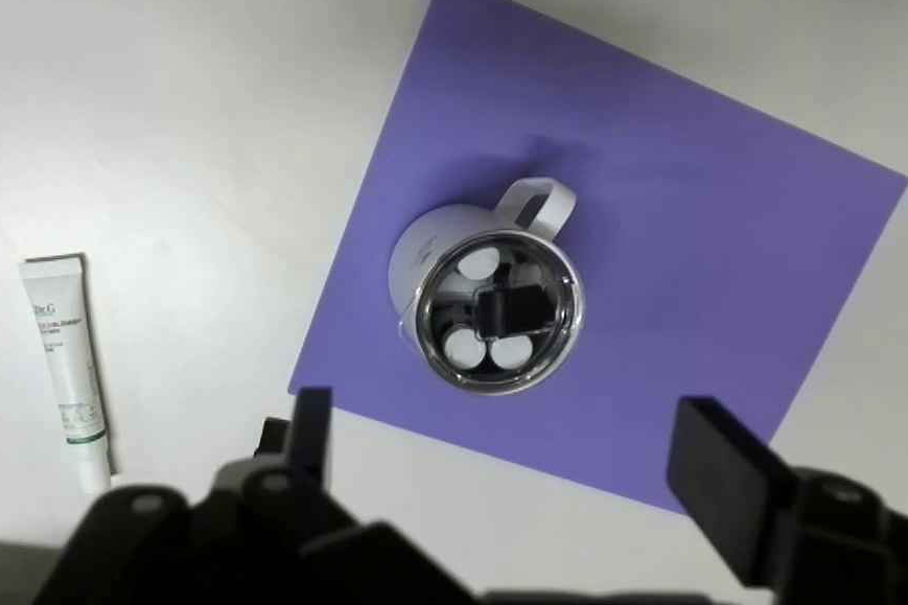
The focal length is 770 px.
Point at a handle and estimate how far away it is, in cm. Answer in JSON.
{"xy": [556, 213], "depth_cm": 38.4}
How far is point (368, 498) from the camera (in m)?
0.514
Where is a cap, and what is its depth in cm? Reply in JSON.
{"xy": [95, 471], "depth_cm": 46.8}
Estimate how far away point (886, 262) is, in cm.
50.2
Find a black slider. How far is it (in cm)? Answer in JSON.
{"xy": [518, 309], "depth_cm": 38.7}
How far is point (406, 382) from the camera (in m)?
0.491
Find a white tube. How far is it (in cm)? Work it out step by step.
Location: (60, 357)
Opposite edges: (52, 257), (87, 493)
Span in the image = sqrt((87 - 52)**2 + (493 - 257)**2) = 239 px
Real span ~ 14.4 cm
Depth = focal length * real span / span in the image = 770 * 14.4 / 239 = 46.4 cm
